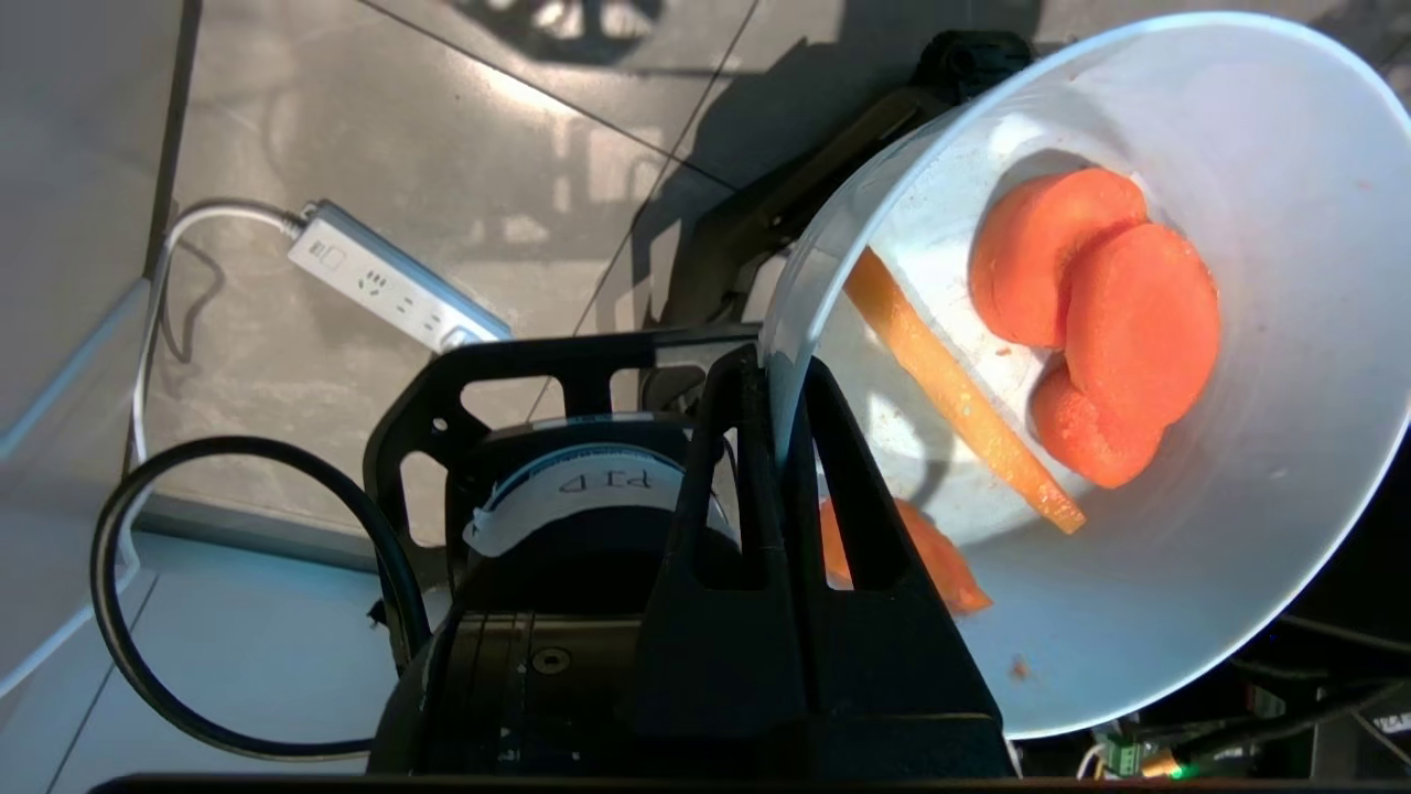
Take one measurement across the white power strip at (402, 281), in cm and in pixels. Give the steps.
Actual span ≈ 6.2 cm
Edges: (378, 316), (416, 261)
Span in pixels = sqrt((416 - 378)^2 + (316 - 261)^2) = 67 px
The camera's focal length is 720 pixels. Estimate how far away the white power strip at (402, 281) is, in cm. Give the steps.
Distance from the camera = focal length * actual span / span in pixels = 720 * 6.2 / 67 = 66.6 cm
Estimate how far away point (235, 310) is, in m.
0.679
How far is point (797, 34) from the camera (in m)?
0.596
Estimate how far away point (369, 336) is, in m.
0.716
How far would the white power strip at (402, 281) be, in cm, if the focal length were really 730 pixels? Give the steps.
Distance from the camera = focal length * actual span / span in pixels = 730 * 6.2 / 67 = 67.6 cm
